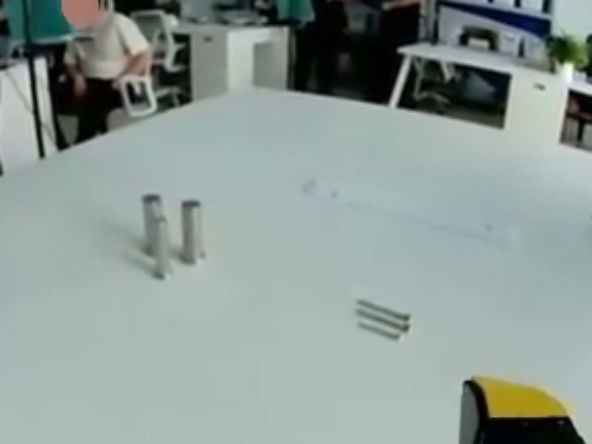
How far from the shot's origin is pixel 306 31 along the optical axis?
161.41 inches

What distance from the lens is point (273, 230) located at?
1.688 feet

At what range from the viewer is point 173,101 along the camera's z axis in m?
3.711

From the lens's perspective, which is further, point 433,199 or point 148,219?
point 433,199

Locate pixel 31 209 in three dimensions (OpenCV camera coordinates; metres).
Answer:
(-0.346, -0.012, 0.495)

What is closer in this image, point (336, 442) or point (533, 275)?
point (336, 442)

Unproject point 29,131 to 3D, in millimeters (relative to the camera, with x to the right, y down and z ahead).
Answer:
(-1327, -450, 1849)

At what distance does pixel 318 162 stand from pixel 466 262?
12.78 inches

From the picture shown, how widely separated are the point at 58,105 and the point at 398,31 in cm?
303.4

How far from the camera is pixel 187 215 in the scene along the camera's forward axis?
16.32 inches

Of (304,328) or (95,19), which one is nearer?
(304,328)

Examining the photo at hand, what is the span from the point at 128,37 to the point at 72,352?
8.132 feet

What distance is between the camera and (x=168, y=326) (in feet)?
1.155

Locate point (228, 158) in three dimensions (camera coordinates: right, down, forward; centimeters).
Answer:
(-11.1, -10.6, 70.9)

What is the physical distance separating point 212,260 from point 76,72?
7.320ft

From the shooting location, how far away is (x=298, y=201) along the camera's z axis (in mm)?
584

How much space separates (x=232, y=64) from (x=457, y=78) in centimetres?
233.8

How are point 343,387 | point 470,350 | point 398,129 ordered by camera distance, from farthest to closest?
point 398,129
point 470,350
point 343,387

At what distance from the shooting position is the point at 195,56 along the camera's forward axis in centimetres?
347.0

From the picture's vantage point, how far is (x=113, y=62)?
7.364 ft

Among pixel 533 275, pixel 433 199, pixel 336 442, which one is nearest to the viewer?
pixel 336 442

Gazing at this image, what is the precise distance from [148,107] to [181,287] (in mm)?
2388

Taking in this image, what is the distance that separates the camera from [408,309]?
1.318 ft
